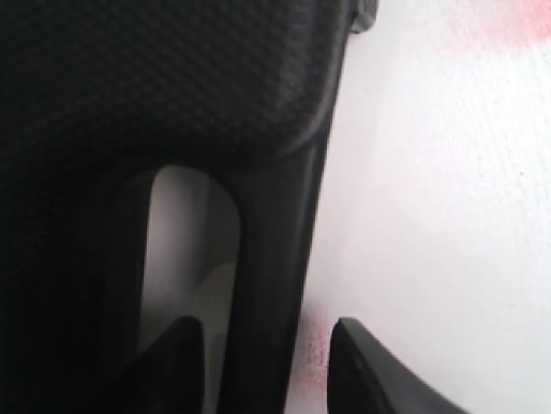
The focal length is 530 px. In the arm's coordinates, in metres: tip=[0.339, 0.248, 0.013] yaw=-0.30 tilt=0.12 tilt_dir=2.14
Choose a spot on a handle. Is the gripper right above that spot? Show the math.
Handle: at (271, 269)
Going straight down, the gripper lands at: (266, 384)
Offset right in the image ≈ 0.001 m
Offset up in the image ≈ 0.032 m
Image right, in the arm's axes = (cos(yaw), sin(yaw)) = (cos(-0.30), sin(-0.30)) = (0.955, -0.296)
Image up, in the arm's axes = (-sin(yaw), cos(yaw)) = (0.296, 0.955)
Move = offset right × image right + offset up × image up = 0.001 × (0.955, -0.296) + 0.032 × (0.296, 0.955) = (0.010, 0.030) m
New position = tip + move = (0.339, 0.248) + (0.010, 0.030) = (0.349, 0.278) m
Distance to move = √(0.010² + 0.030²) = 0.032 m
Lined up (within 0.02 m)? 0.032 ≥ 0.02, so no
